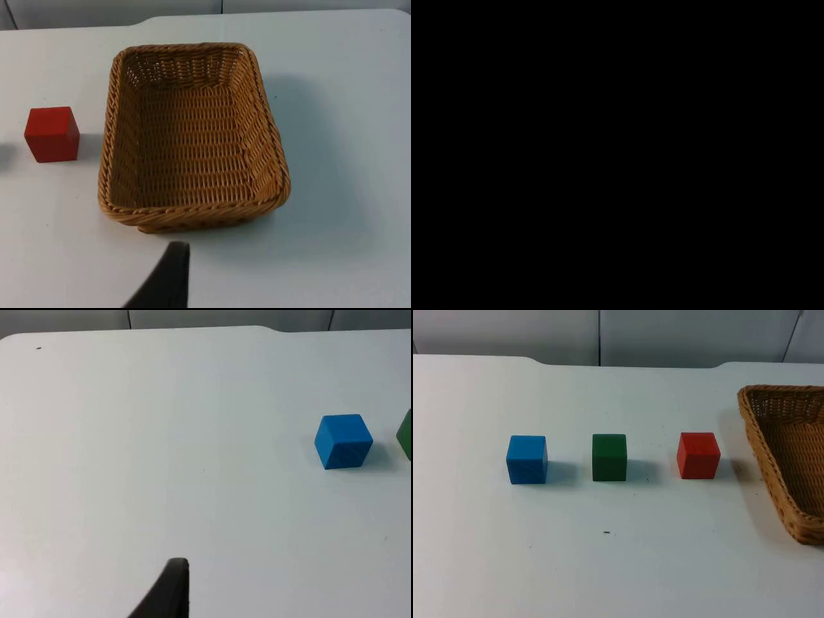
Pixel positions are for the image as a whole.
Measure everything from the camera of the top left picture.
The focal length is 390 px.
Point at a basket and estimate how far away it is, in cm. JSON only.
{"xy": [193, 135], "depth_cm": 54.7}
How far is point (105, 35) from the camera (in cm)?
71.6
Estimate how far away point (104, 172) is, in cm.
42.2
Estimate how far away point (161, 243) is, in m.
0.440
